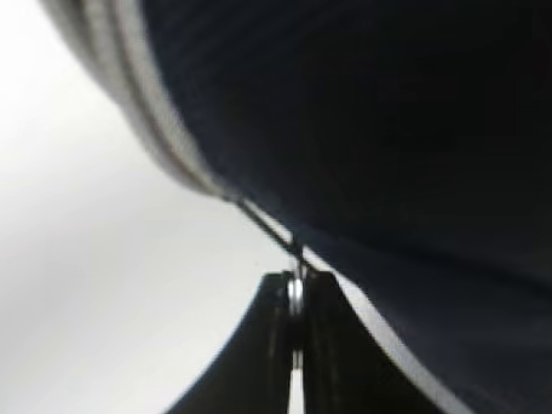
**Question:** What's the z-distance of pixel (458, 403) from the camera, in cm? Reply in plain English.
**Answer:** Close to 17.3 centimetres.

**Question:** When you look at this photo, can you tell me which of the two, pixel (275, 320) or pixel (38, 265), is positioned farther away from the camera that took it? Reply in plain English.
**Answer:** Pixel (38, 265) is farther.

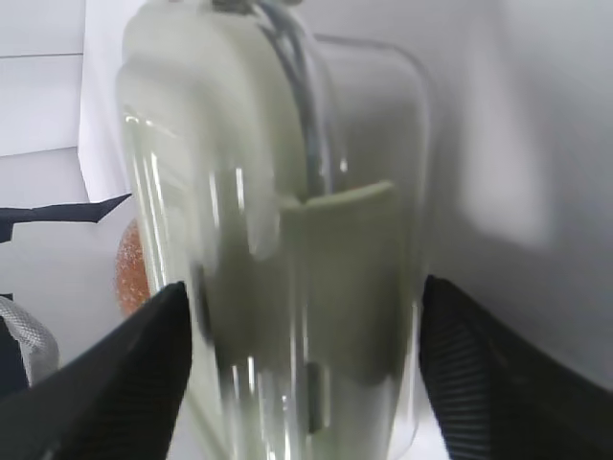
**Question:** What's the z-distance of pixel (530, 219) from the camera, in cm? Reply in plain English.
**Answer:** Close to 10.6 centimetres.

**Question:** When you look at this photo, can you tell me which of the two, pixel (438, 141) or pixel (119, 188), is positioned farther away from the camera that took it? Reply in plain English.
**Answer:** Pixel (119, 188) is farther.

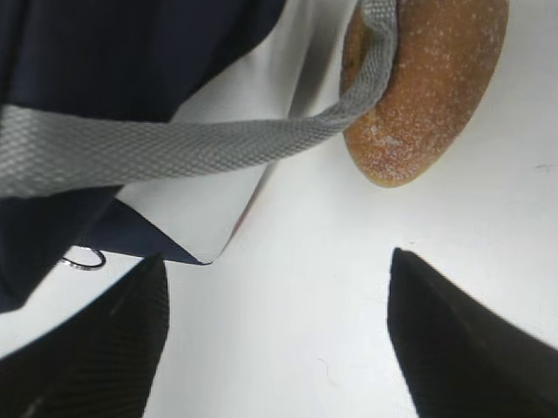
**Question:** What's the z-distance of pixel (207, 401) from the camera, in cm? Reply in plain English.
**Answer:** Close to 29.7 centimetres.

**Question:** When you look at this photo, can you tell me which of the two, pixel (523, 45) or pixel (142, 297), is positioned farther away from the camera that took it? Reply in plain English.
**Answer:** Pixel (523, 45) is farther.

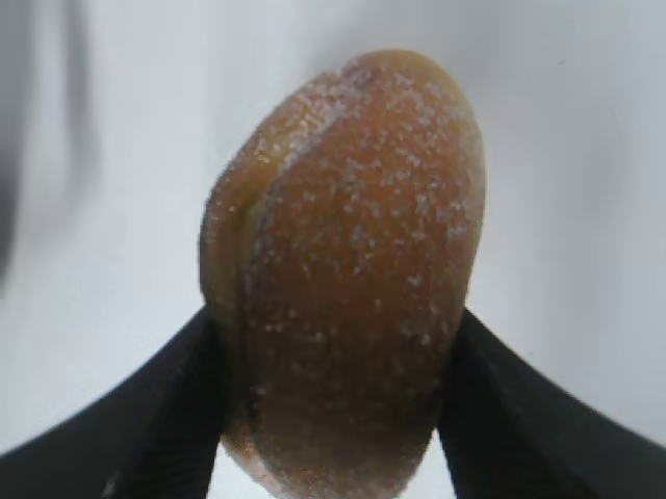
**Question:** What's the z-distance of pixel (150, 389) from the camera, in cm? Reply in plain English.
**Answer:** Close to 8.1 centimetres.

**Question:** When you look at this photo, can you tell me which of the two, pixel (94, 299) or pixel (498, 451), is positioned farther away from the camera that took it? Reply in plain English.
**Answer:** Pixel (94, 299) is farther.

